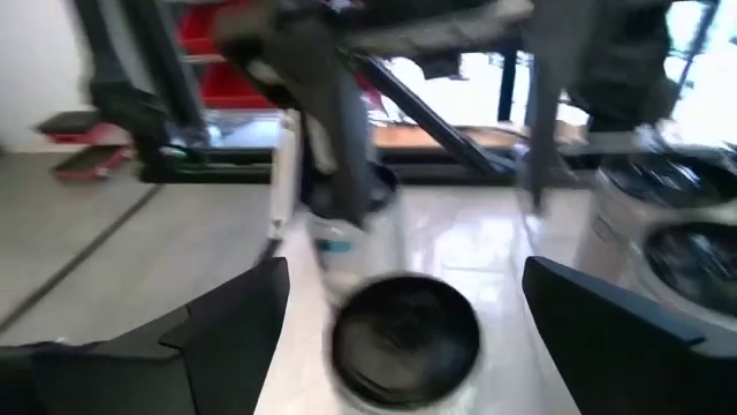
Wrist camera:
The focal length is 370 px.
depth from camera for the spot at pixel x=27, y=323
Answer in a sentence.
It's roughly 144.3 cm from the lens.
depth from camera for the spot at pixel x=358, y=34
Answer in a sentence.
It's roughly 15.2 cm from the lens.
depth from camera for the spot at pixel x=209, y=229
Answer in a sentence.
It's roughly 180.4 cm from the lens.
depth from camera for the spot at pixel x=339, y=362
Answer in a sentence.
It's roughly 12.6 cm from the lens.
depth from camera for the spot at pixel x=432, y=114
Answer in a sentence.
It's roughly 42.5 cm from the lens.
depth from camera for the spot at pixel x=70, y=96
Answer in a sentence.
It's roughly 245.5 cm from the lens.
